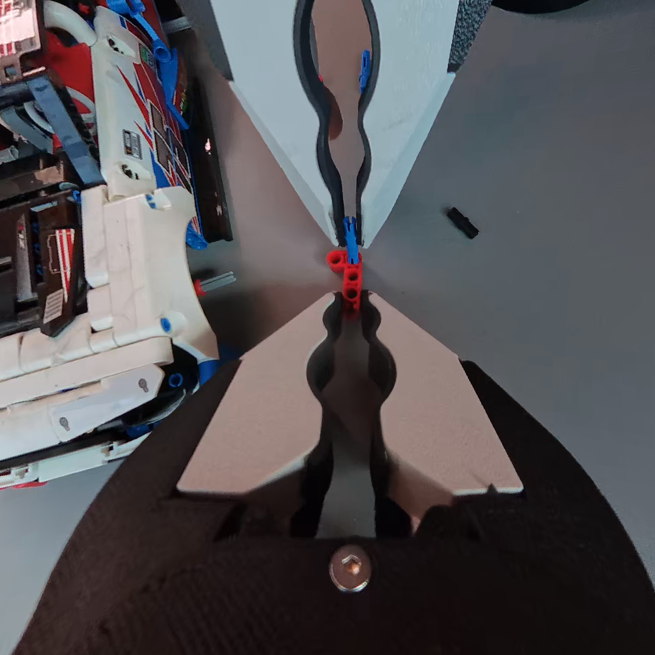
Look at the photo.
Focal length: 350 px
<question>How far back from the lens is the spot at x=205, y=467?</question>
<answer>2.8 inches or so.</answer>
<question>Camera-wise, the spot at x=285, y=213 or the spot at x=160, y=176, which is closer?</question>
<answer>The spot at x=160, y=176 is in front.</answer>
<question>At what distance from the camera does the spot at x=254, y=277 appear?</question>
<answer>Roughly 6.6 inches from the viewpoint.</answer>
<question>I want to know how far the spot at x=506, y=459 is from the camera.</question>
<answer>2.7 inches from the camera.</answer>
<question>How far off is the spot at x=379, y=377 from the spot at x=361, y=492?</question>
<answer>Straight line: 2.3 inches.</answer>
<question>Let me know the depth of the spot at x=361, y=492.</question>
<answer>It's 5.4 inches away.</answer>
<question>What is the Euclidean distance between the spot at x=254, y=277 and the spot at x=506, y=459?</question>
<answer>It comes to 5.2 inches.</answer>
